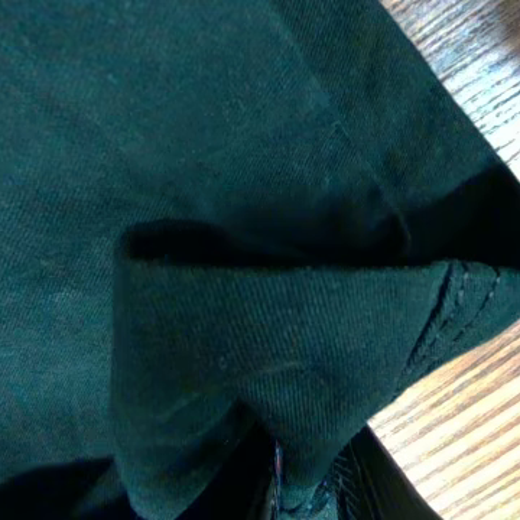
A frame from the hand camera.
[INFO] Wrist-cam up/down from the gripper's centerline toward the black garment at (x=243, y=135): up
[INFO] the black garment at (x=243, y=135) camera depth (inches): 3
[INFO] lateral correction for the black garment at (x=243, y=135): left
